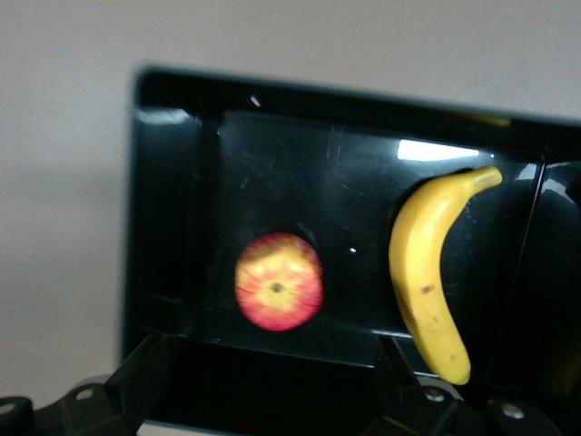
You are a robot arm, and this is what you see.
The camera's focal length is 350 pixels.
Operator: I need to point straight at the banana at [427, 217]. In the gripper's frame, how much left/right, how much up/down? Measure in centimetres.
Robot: Move the gripper 11.4 cm right and 5.6 cm up.
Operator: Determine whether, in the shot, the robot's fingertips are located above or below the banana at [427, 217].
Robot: In the shot, the robot's fingertips are below the banana at [427, 217].
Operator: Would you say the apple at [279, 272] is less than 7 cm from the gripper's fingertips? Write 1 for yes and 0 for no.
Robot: 0
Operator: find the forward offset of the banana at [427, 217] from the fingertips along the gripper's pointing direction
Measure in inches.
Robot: Around 4.5 in forward.
